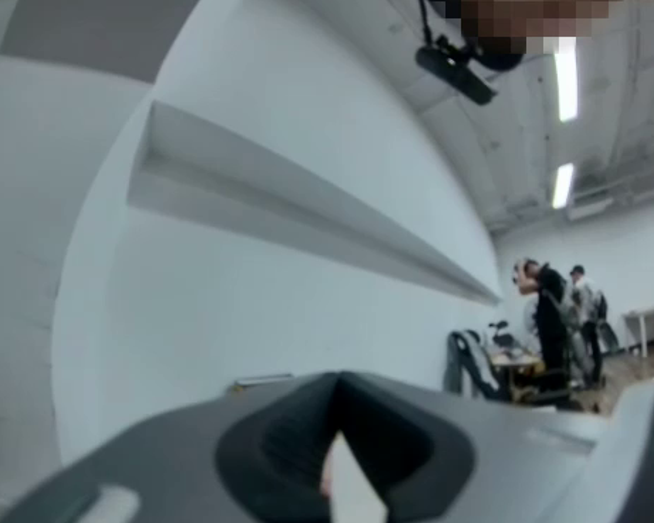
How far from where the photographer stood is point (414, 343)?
952 mm

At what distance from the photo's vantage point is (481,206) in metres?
3.141

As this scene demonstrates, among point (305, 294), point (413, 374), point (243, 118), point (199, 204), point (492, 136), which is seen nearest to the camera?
point (243, 118)

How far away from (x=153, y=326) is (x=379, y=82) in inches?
71.47

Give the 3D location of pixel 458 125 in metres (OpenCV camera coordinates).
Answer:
(1.379, -1.454, 1.818)

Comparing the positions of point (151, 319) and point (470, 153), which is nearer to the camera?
point (151, 319)

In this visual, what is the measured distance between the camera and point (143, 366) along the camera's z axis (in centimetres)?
30.6

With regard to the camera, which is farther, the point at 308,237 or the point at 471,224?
the point at 471,224

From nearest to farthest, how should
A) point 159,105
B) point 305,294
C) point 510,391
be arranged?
point 159,105 < point 305,294 < point 510,391

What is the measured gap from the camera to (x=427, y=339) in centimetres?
105.6

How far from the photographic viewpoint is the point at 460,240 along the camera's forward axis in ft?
4.810

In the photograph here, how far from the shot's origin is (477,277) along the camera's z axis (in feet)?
5.480

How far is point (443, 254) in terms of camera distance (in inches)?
42.39

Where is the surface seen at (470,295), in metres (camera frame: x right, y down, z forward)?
(1.485, 0.350, 1.945)

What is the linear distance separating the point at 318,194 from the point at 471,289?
2.212 m

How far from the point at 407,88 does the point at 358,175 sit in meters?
1.663

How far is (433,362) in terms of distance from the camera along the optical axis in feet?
3.434

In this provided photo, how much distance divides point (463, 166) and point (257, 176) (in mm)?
2894

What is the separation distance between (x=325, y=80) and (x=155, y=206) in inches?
30.88

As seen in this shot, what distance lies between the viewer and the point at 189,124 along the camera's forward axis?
347 mm

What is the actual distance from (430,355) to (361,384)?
3.880 feet

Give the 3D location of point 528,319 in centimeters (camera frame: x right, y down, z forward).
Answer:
(376.0, 107.5, 299.5)

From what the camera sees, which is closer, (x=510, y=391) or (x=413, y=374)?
(x=413, y=374)
